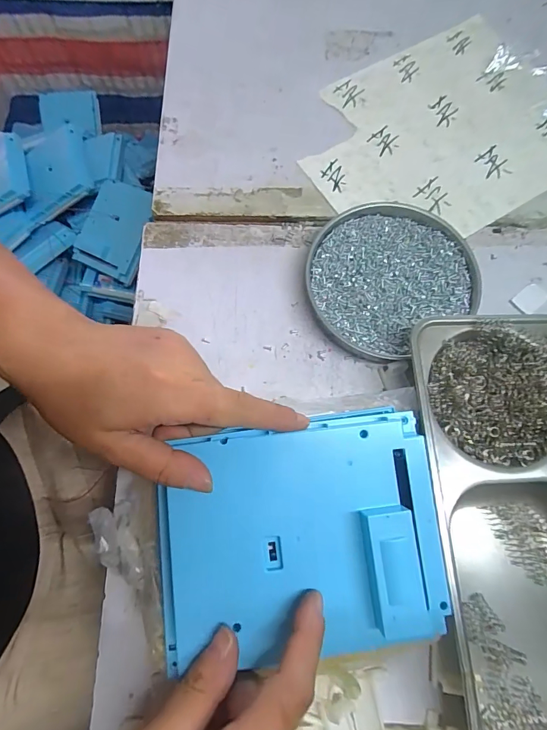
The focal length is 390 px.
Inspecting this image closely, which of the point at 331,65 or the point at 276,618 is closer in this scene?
the point at 276,618

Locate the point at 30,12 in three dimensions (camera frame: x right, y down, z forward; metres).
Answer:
(-0.535, -0.775, 0.864)

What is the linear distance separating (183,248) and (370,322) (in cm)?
17.5

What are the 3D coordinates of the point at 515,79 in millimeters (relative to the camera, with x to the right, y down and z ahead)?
(247, -292, 406)

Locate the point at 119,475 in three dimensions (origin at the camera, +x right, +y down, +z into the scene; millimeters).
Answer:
(-115, 83, 289)

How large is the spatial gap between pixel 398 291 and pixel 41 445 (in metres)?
0.35

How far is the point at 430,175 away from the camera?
0.37m

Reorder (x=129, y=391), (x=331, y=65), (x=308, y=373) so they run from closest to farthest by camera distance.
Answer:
(x=129, y=391)
(x=308, y=373)
(x=331, y=65)

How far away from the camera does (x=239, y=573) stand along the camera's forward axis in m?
0.21

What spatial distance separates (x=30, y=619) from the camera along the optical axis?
316mm

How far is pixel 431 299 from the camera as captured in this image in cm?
32.5

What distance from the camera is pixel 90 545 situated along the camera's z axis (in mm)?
321

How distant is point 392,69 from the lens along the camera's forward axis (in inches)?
16.27

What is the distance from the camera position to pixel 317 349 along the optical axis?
0.32 meters

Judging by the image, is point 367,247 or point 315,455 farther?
point 367,247

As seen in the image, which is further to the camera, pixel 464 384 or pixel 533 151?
pixel 533 151

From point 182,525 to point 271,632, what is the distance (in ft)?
0.24

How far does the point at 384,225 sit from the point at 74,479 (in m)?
0.34

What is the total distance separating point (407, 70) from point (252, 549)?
18.71 inches

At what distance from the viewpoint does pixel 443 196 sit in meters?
0.36

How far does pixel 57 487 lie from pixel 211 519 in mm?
182

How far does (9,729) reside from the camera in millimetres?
298

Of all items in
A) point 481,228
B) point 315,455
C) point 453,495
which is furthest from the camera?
point 481,228
